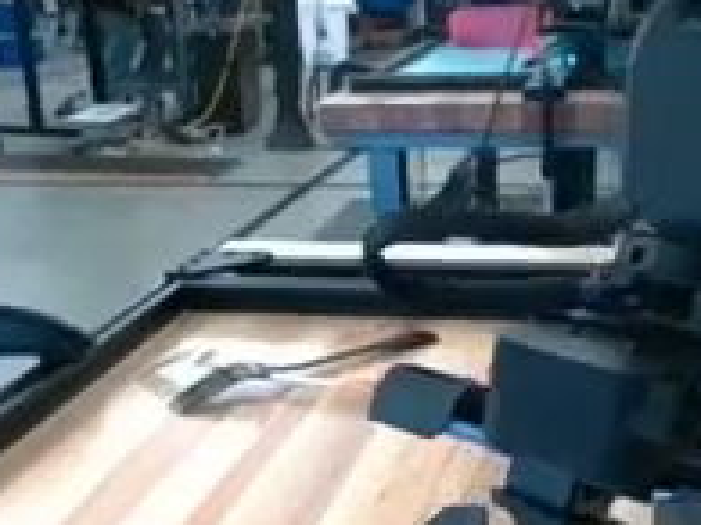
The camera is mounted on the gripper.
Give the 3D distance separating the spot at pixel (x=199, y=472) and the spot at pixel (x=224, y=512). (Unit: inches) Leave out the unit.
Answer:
1.8
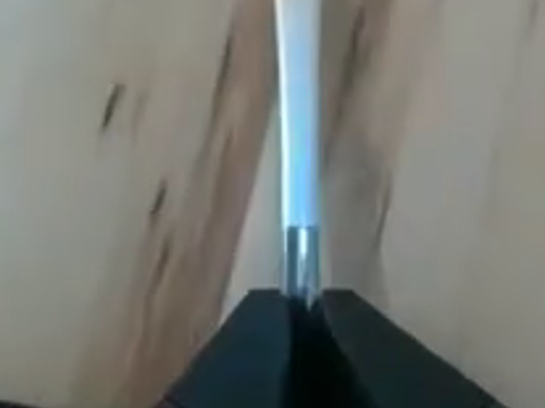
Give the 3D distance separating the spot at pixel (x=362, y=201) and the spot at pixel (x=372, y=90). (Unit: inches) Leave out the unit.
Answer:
0.5
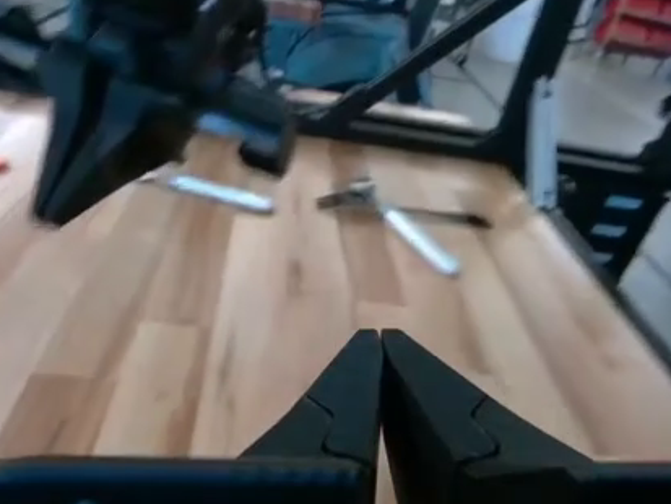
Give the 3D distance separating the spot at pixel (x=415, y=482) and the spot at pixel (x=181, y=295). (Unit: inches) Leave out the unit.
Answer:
11.5
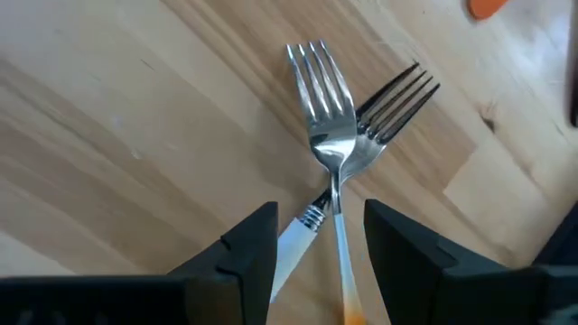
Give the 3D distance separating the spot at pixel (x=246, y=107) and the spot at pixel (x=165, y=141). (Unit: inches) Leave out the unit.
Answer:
1.4
